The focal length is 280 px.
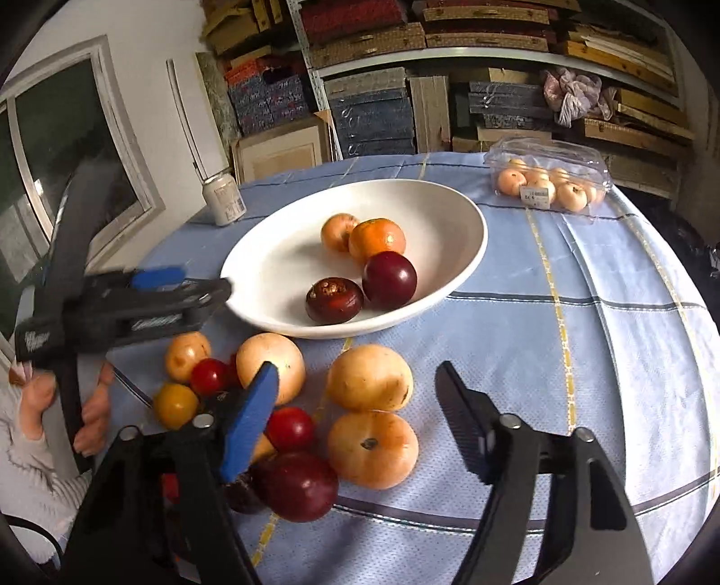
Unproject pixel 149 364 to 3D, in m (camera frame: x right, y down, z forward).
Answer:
(-0.221, 0.073, 0.229)

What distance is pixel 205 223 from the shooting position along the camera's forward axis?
0.497 m

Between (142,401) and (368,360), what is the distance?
231 millimetres

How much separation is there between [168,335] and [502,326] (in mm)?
220

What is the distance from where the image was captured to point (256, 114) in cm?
130.2

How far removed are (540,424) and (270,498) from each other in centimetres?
15.0

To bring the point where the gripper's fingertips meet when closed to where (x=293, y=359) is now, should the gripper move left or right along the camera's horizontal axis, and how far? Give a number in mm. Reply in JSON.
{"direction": "left", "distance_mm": 39}

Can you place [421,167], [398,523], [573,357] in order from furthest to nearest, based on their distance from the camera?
1. [421,167]
2. [573,357]
3. [398,523]

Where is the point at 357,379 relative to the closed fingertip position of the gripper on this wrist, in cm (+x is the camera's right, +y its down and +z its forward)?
(0.0, 0.5, 0.5)

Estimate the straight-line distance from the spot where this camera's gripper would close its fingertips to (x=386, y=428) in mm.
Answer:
31

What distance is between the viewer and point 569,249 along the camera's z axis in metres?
0.218

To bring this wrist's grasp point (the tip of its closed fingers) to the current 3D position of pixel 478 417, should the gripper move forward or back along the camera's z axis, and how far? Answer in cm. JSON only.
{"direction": "back", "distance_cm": 5.6}

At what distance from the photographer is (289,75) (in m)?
1.156

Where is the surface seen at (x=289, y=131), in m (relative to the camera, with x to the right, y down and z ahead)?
(-0.340, -0.839, 1.197)

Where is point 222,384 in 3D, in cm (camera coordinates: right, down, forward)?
(-9.3, 6.2, 17.0)

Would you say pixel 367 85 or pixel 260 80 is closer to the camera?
pixel 367 85

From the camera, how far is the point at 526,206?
29.3cm

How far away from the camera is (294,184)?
21.09 inches

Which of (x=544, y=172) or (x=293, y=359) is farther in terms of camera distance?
(x=544, y=172)

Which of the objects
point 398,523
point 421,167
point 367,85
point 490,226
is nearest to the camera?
point 398,523

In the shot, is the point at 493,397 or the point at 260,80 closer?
the point at 493,397

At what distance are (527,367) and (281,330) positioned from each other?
16.2 cm

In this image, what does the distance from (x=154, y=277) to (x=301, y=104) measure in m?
1.418

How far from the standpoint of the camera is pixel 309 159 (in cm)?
124.4

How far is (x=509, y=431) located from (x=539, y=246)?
0.236 meters

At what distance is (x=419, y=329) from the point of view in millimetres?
196

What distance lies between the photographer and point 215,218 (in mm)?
449
